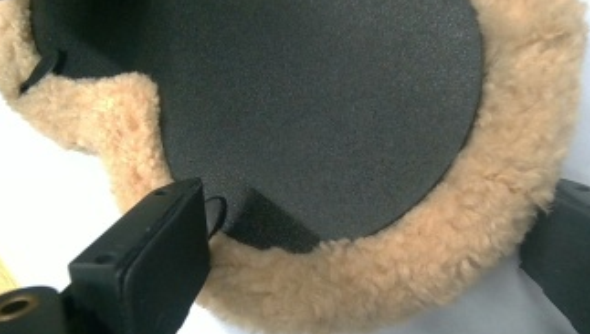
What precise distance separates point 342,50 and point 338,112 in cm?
1.5

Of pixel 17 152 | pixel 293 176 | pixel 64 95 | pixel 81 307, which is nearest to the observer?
pixel 81 307

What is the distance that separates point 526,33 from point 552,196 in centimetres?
3.5

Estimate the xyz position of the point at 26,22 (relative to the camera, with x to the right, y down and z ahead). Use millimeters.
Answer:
(-97, -53, 153)

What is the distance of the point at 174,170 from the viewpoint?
105 millimetres

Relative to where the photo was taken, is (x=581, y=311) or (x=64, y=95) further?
(x=64, y=95)

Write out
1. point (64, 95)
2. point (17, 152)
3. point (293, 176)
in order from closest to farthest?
point (293, 176)
point (64, 95)
point (17, 152)

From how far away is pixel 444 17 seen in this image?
92 millimetres

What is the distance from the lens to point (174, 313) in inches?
3.03

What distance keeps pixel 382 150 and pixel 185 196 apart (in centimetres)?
4.2

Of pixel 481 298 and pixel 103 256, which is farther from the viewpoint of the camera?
pixel 481 298

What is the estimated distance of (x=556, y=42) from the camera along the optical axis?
0.258 feet

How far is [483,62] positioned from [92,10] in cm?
12.8

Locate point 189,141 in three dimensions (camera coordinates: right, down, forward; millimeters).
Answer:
(-27, -7, 105)

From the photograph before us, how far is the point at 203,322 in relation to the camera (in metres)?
0.130

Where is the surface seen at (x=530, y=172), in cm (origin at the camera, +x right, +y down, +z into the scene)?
(4.4, 0.1, 7.0)

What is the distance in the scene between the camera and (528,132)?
0.237 feet

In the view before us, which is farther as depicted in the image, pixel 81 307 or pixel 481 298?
pixel 481 298

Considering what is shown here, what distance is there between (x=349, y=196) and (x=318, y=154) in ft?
0.039

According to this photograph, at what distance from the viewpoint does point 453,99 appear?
78 mm

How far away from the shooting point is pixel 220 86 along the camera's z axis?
0.338 feet

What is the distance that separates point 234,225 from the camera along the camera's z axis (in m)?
0.096

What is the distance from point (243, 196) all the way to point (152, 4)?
66mm
